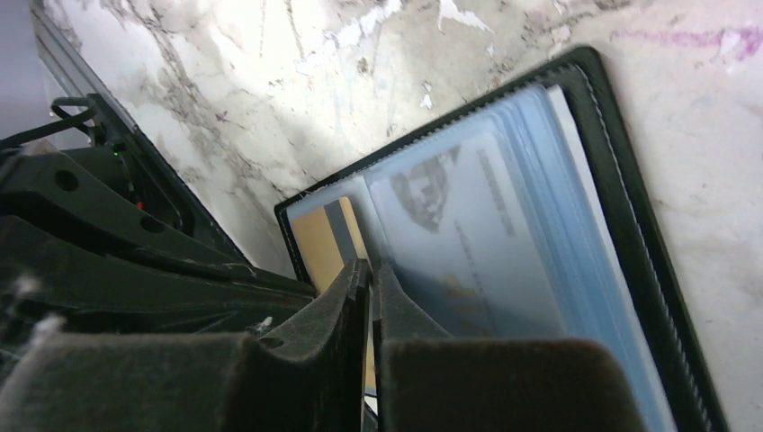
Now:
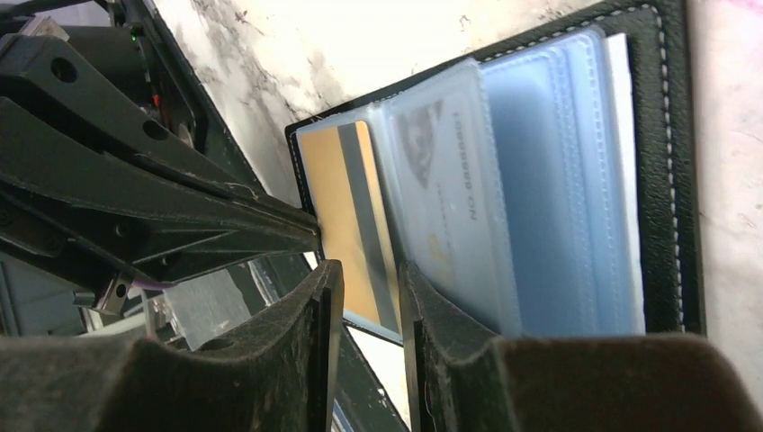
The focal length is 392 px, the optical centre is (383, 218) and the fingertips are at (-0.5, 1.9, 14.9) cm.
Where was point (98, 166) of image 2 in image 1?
[101, 269]
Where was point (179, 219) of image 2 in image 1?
[184, 307]
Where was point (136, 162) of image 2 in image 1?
[136, 258]
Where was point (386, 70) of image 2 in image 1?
[365, 139]
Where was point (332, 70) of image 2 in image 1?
[314, 147]
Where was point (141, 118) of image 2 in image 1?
[138, 214]
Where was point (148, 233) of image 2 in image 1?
[152, 329]
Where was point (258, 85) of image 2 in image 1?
[243, 174]
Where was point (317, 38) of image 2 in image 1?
[296, 122]
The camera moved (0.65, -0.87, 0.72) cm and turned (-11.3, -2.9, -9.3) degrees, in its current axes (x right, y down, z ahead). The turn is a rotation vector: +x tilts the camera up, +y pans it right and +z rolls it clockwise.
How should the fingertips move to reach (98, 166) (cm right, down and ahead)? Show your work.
Same point in image 1: (101, 269)
Lens distortion: small
Without the rotation = (101, 269) rotated by (11.3, 2.9, 9.3) degrees = (131, 148)
Disparity in x = 131 - 98 = 33 px
Pixels from centre = 131 - 383 = -252 px
Depth = (focal length * move right - pixels from centre * move ahead) / disparity = (392 * 0.65 - (-252) * 0.72) / 33 = (254.8 - (-181.44)) / 33 = 436.24 / 33 = 13.2 cm
Right of the camera ~ -9.8 cm
Down from the camera ~ -1.8 cm
Offset = (right, down, depth) - fingertips = (-9.8, -1.8, 13.2) - (-0.5, 1.9, 14.9) = (-9.3, -3.7, -1.7) cm
Would closing now pinch that exact spot? no
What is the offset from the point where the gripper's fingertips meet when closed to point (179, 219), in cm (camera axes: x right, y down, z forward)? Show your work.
Same point in image 1: (184, 307)
Lens distortion: small
Without the rotation = (184, 307) rotated by (11.3, 2.9, 9.3) degrees = (206, 197)
Disparity in x = 206 - 179 = 27 px
Pixels from centre = 206 - 383 = -177 px
Depth = (focal length * move right - pixels from centre * move ahead) / disparity = (392 * 0.65 - (-177) * 0.72) / 27 = (254.8 - (-127.44)) / 27 = 382.24 / 27 = 14.2 cm
Right of the camera = (x - centre x) * depth / focal length = (179 - 383) * 14.2 / 392 = -7.4 cm
Down from the camera = (y - centre y) * depth / focal length = (219 - 218) * 14.2 / 392 = 0.0 cm
Offset = (right, down, depth) - fingertips = (-7.4, 0.0, 14.2) - (-0.5, 1.9, 14.9) = (-6.9, -1.9, -0.7) cm
Would closing now pinch that exact spot? no
